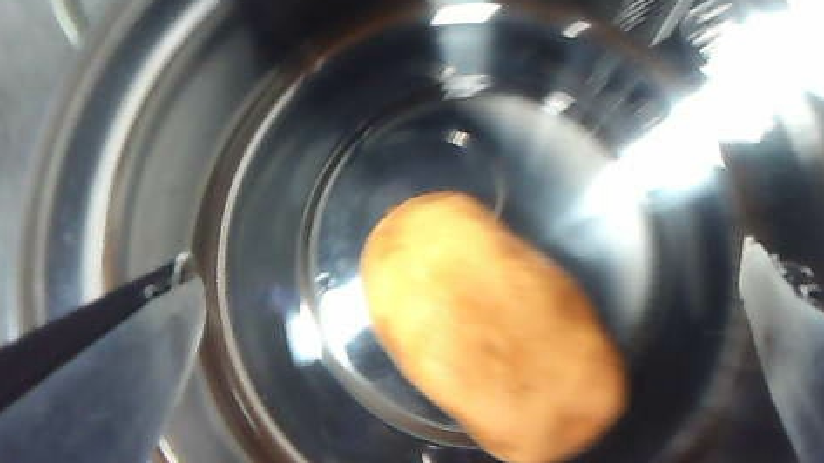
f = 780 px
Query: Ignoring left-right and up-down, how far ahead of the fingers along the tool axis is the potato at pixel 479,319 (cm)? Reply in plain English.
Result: Along where the gripper points, the separation between its tips and the potato at pixel 479,319 is 7.2 centimeters.
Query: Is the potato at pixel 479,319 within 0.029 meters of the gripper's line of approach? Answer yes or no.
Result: no
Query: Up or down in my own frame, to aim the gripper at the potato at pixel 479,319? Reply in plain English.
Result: In the gripper's frame, pointing straight at the potato at pixel 479,319 requires the gripper to move down.
